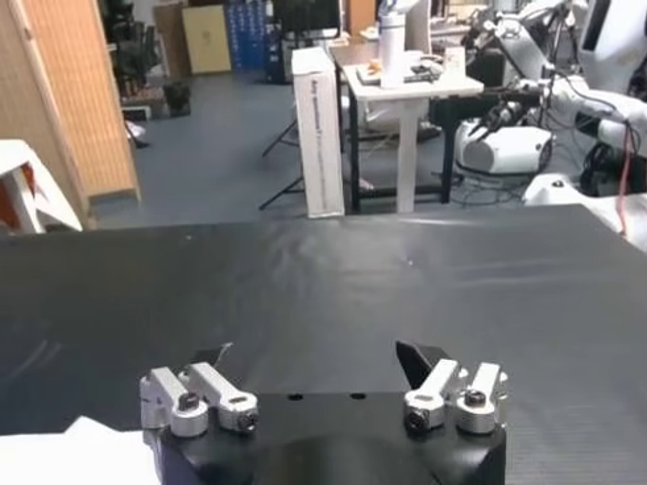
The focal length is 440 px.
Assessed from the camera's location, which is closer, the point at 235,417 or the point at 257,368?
the point at 235,417

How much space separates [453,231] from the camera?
21.15 inches

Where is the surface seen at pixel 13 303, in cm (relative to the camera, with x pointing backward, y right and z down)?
(-45.4, -34.2, 6.8)

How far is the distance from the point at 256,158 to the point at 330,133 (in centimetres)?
216.5

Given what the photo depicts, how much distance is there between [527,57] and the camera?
239.4cm

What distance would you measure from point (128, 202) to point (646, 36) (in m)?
2.644

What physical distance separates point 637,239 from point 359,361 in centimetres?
167.5

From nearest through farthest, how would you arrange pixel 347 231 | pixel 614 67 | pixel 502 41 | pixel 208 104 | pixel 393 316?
pixel 393 316
pixel 347 231
pixel 614 67
pixel 502 41
pixel 208 104

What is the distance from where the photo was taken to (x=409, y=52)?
2.070 metres

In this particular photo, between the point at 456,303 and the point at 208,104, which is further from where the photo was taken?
the point at 208,104

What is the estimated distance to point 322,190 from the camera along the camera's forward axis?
51.50 inches

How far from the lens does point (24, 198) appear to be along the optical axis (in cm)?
114.7

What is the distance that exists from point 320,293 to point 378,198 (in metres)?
2.070

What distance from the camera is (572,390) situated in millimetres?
326

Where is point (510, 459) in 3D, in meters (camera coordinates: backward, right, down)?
(-0.281, 0.119, 0.139)

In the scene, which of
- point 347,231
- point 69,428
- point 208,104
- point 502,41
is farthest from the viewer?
point 208,104

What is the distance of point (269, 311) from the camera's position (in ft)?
1.391

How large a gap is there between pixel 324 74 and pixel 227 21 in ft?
21.461

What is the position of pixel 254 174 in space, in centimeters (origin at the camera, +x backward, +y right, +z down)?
(-301.5, -48.2, -47.2)

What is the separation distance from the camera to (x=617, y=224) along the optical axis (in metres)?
1.595

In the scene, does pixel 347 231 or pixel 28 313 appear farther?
pixel 347 231

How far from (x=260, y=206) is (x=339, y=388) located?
2.216 m

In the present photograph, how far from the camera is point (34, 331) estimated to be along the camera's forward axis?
1.354 ft
